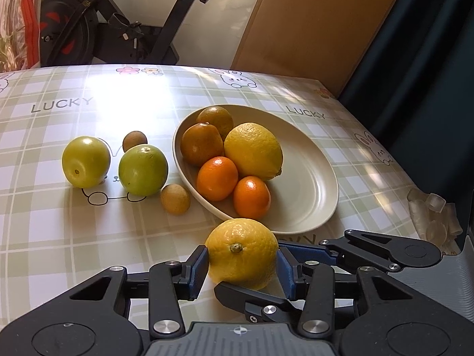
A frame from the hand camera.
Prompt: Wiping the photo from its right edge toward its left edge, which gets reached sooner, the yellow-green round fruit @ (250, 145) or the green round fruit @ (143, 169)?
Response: the yellow-green round fruit

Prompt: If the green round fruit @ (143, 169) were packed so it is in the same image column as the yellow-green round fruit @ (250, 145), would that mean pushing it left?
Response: no

